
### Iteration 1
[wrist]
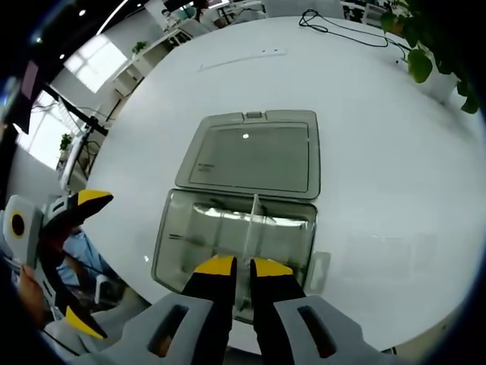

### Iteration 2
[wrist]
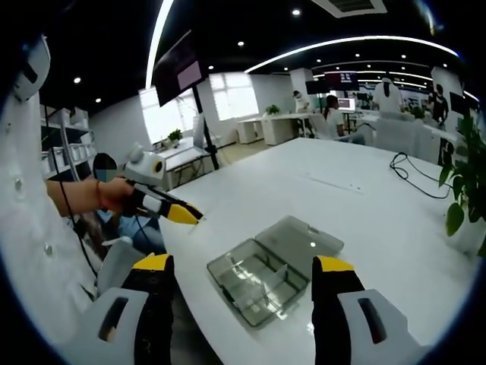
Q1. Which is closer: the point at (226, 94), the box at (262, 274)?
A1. The box at (262, 274)

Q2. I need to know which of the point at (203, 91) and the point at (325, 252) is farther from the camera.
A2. The point at (203, 91)

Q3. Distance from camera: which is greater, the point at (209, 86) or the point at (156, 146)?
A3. The point at (209, 86)

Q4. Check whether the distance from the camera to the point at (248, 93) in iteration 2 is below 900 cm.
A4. Yep

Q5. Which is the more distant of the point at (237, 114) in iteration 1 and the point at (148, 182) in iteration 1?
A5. The point at (148, 182) in iteration 1

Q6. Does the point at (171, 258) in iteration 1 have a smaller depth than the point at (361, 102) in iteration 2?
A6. Yep

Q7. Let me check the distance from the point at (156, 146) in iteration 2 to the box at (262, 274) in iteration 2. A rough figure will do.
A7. 411 cm

